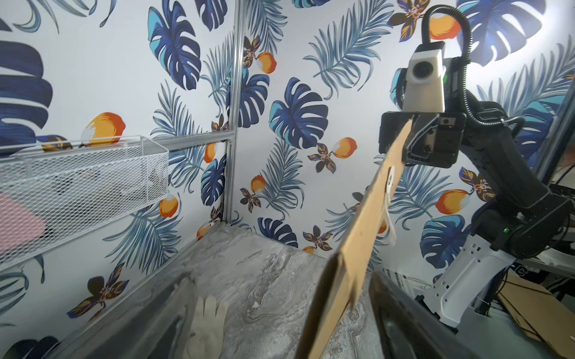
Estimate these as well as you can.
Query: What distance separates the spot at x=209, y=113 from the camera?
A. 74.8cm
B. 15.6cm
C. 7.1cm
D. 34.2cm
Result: A
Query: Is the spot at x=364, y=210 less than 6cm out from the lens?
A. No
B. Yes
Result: A
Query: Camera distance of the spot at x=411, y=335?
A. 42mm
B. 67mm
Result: B
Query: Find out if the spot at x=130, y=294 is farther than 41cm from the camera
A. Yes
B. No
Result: A
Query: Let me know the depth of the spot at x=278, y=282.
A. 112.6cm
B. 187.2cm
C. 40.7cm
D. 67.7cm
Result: D
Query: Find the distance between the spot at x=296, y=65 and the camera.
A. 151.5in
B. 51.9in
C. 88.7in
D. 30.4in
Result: D
